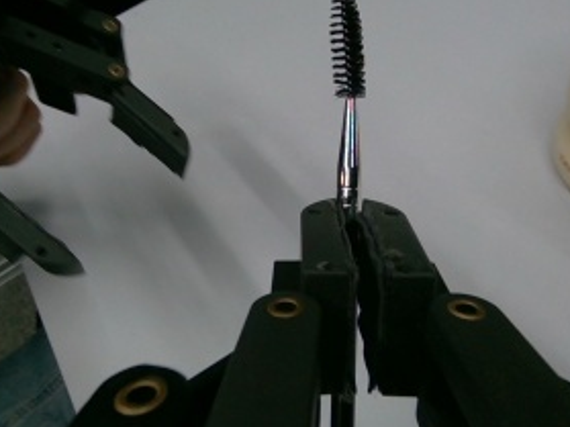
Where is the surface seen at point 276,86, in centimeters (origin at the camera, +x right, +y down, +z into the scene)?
(-0.7, -10.6, 36.9)

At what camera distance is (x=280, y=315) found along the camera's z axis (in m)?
0.068

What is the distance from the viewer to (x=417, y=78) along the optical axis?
0.333 metres

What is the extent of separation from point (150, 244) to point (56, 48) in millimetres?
151

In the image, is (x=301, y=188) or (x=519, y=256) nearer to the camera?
(x=519, y=256)

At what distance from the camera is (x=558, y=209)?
24.4cm

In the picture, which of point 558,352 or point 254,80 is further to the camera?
point 254,80

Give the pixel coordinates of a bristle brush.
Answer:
[346,43]

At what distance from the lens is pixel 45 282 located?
1.016 feet

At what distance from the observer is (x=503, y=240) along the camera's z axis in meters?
0.243

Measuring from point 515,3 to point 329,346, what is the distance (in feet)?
1.270

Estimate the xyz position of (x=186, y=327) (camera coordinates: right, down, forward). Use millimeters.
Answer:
(-57, 67, 264)

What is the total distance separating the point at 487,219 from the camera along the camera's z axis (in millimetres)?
252

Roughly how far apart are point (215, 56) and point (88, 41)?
0.754 ft

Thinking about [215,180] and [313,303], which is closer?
[313,303]

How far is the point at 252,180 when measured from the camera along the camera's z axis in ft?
1.037

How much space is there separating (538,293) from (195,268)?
19.7 cm

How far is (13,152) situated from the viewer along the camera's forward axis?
9.35 inches
